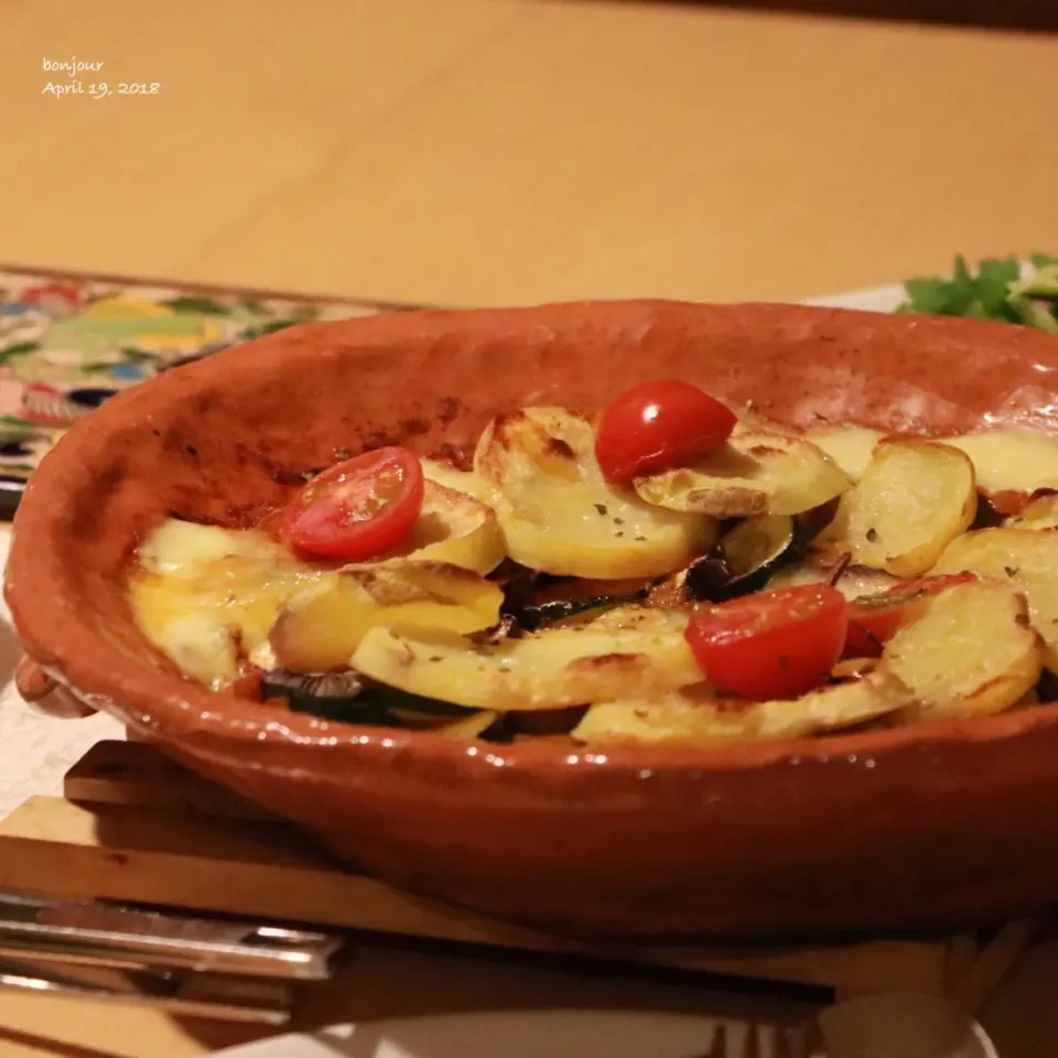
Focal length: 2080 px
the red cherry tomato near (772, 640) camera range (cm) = 36.9
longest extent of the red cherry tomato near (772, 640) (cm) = 2.8
